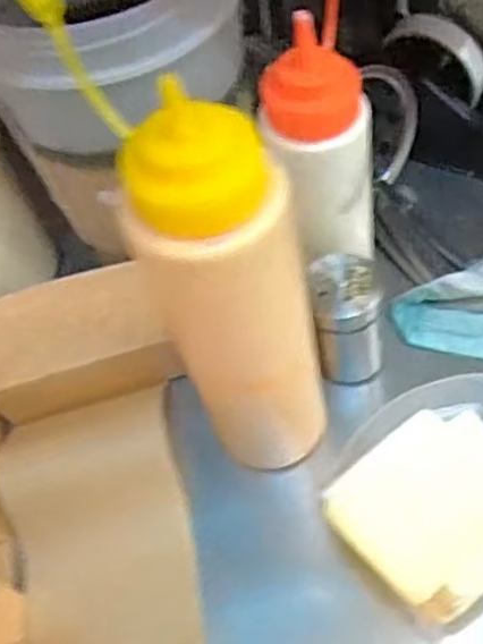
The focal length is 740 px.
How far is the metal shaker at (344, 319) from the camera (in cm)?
46.9
